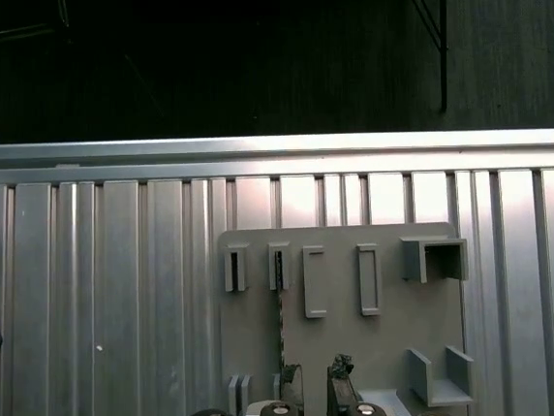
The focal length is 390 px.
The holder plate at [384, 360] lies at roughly 12.8 in from the camera.
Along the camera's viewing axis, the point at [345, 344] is 12.8 in out.
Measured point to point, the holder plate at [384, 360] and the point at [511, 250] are 5.9 in apart.
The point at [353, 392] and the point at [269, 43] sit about 48.4 in from each other.
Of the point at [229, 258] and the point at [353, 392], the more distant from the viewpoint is the point at [229, 258].
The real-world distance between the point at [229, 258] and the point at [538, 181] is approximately 11.4 in.
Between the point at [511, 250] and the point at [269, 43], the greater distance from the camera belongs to the point at [269, 43].
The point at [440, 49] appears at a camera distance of 43.1 in.
